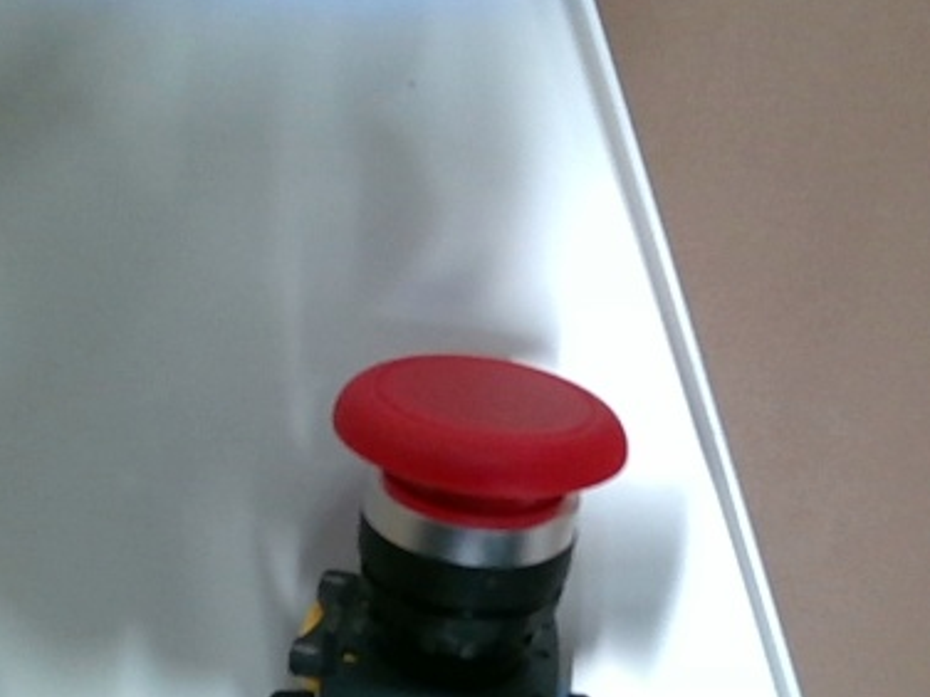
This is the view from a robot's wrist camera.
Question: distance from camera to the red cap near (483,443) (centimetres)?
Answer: 12.4 cm.

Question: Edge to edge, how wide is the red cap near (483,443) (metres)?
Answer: 0.038 m.

